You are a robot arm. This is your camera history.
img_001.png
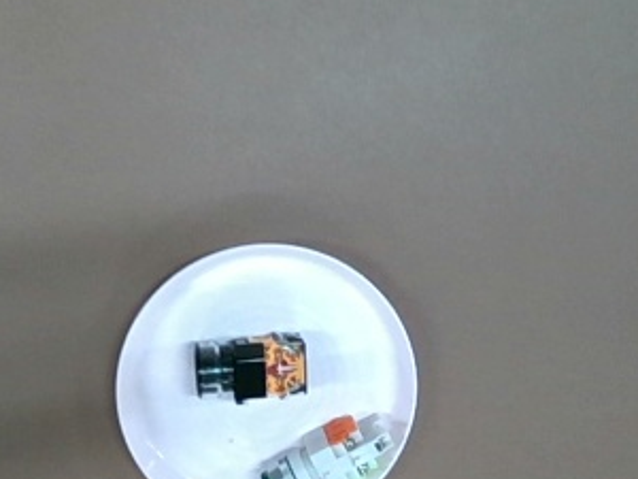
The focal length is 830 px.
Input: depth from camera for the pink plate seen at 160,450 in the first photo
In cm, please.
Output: 50.3 cm from the camera.
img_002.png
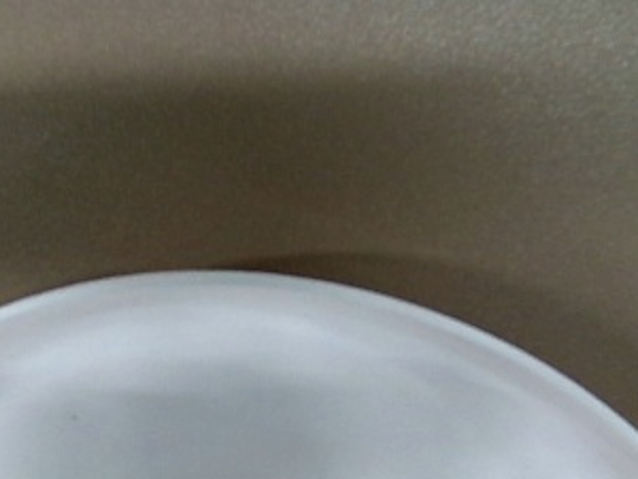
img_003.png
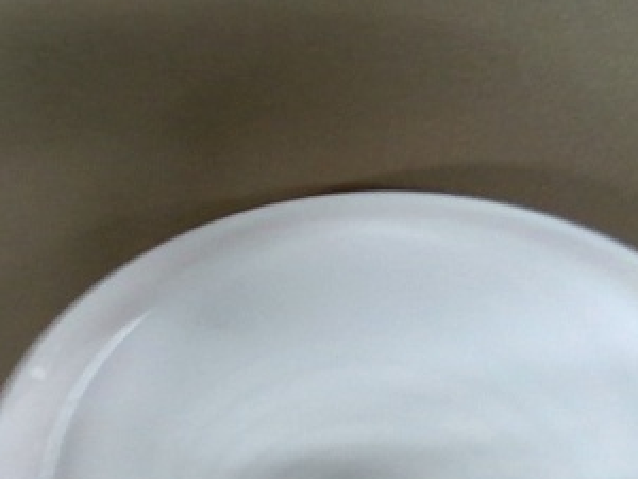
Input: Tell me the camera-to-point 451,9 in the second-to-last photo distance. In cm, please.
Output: About 13.0 cm from the camera.
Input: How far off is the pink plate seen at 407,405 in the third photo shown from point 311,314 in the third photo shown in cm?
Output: roughly 3.0 cm
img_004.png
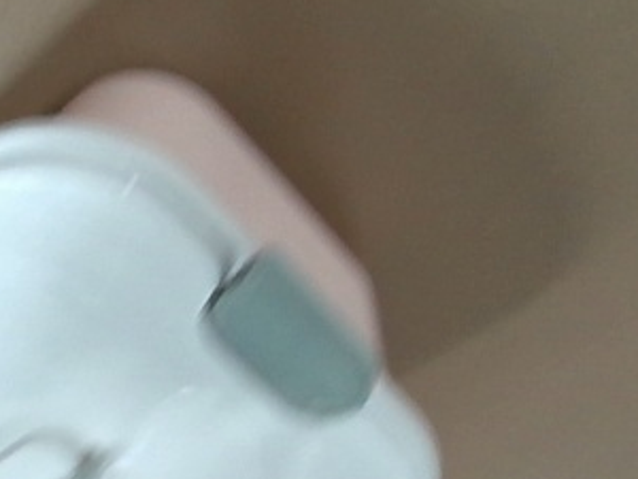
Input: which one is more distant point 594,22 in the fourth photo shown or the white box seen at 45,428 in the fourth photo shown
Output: Point 594,22 in the fourth photo shown is deeper.
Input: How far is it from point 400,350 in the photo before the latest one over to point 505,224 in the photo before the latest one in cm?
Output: I'd say 3.4 cm.
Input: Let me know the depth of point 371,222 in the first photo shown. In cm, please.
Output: I'd say 51.2 cm.
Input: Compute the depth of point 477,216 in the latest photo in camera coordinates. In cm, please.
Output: Maybe 42.8 cm.
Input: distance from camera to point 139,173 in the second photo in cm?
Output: I'd say 13.6 cm.
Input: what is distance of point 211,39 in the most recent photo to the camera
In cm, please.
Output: It's roughly 38.8 cm from the lens.
